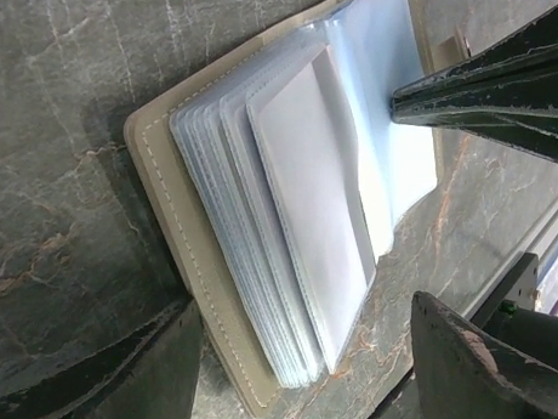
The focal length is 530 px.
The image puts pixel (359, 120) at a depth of one hundred ninety millimetres.
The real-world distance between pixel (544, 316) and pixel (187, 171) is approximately three hundred two millimetres.
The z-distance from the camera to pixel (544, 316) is three hundred forty-four millimetres.
